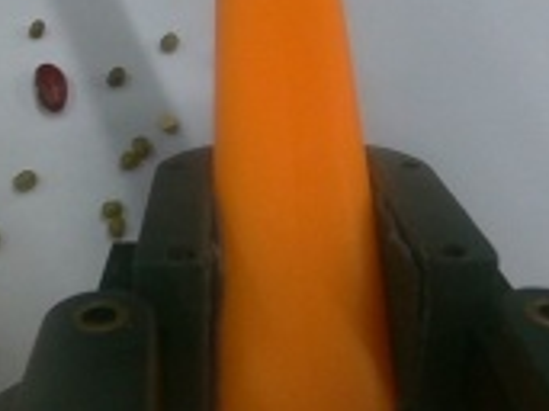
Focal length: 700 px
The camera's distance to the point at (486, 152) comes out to 19.8cm.
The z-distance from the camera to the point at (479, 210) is 18.7cm.
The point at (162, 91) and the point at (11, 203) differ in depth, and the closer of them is the point at (11, 203).
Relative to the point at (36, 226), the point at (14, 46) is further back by 2.3cm.
